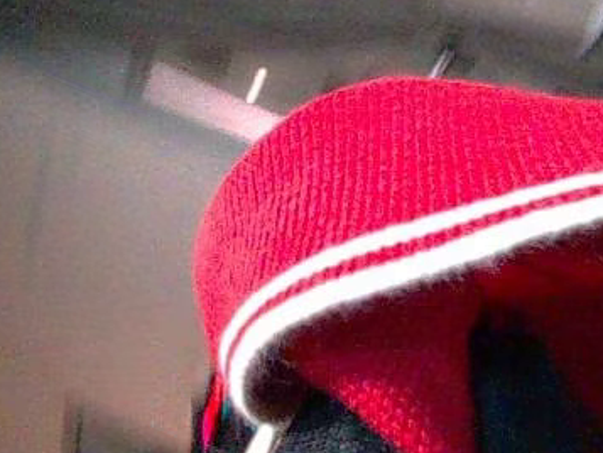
Please report the distance between the lens and the spot at 399,132. Report lengths in cm.
Answer:
7.4
Tell me how far it is between the spot at 375,222 and the spot at 399,132. Report lengths in cm.
Answer:
1.5
What distance is the spot at 585,176 from the camera at? Report lengths in cm.
Answer:
6.1
Based on this photo, what's the distance between the spot at 363,191 and the spot at 404,190? Report lengths in cm.
Answer:
0.4
How far back from the lens is the spot at 375,222? Report lengths in cm.
Answer:
6.3
The spot at 426,377 from the spot at 458,102, distance? Report lengths in cm.
Answer:
3.3
